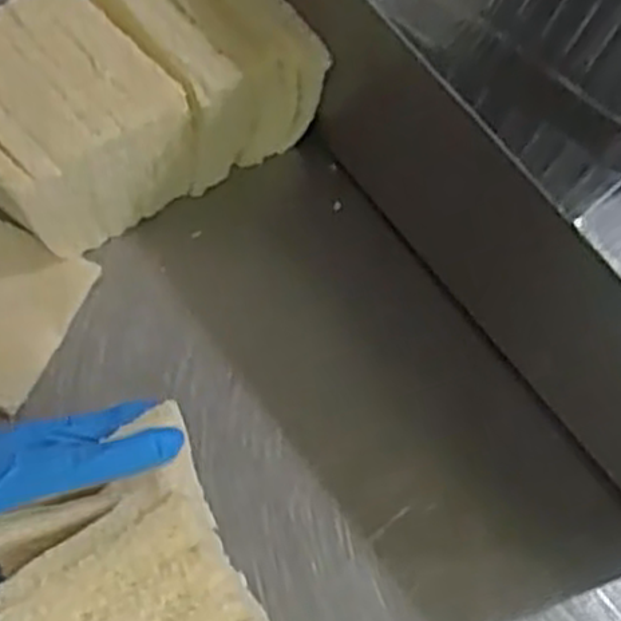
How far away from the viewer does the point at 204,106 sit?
0.494 m

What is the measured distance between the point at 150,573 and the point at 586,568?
23.6cm

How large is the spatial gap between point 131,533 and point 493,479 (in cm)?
21.4

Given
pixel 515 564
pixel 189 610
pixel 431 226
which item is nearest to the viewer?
pixel 189 610

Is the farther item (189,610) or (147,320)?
(147,320)

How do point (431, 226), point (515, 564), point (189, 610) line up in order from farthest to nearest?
point (431, 226)
point (515, 564)
point (189, 610)

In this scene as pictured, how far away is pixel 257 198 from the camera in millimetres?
568

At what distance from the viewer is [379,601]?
1.621ft

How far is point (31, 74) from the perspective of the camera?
1.570 feet

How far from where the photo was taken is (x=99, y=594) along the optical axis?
15.42 inches

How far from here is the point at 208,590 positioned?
1.305 ft

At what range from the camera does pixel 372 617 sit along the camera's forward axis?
49.0cm

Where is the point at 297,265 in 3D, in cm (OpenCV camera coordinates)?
(-0.8, -2.4, 55.9)

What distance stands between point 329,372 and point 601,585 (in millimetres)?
176

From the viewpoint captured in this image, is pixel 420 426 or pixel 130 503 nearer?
pixel 130 503

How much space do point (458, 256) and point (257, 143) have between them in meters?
0.128

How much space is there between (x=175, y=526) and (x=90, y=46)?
0.783 feet

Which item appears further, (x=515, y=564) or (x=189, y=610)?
(x=515, y=564)

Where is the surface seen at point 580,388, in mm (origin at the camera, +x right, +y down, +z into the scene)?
(142, 42, 534)

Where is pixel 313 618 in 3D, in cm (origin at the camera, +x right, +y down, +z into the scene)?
(0.1, 15.5, 48.7)

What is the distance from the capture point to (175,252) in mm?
551

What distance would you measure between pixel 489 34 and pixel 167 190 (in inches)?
8.51

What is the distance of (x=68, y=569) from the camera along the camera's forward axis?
394 mm
